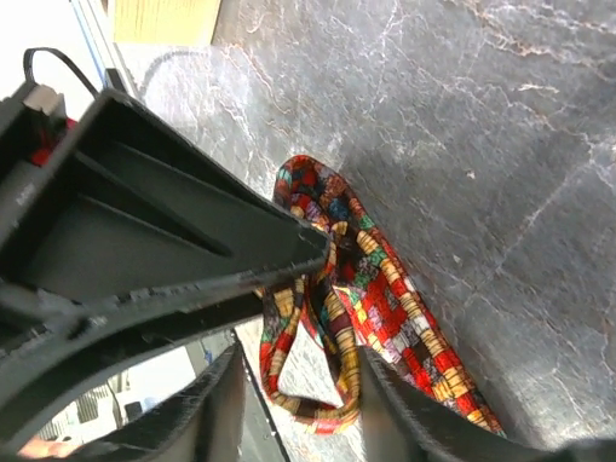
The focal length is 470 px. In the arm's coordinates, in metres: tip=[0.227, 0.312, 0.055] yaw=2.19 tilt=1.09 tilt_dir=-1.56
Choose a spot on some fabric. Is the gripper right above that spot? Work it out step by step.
Fabric: at (362, 301)
Where the gripper would land: (331, 348)
Gap right in the picture ≈ -0.012 m (measured in the arm's xy plane; from this camera angle, the point appears right of the landing spot)
Gap up in the picture ≈ 0.007 m
Picture right, in the arm's axes = (cos(yaw), sin(yaw)) = (cos(2.19), sin(2.19)) = (-0.580, 0.814)
Picture up, in the arm's axes = (-sin(yaw), cos(yaw)) = (-0.814, -0.580)
Move = gap right × picture right + gap up × picture up = -0.012 × (-0.580, 0.814) + 0.007 × (-0.814, -0.580) = (0.001, -0.014) m
Goal = tip + move = (0.227, 0.312) + (0.001, -0.014) = (0.228, 0.298) m
Length of the move = √(0.001² + (-0.014)²) = 0.014 m
Lined up (within 0.02 m)? 0.014 < 0.02, so yes
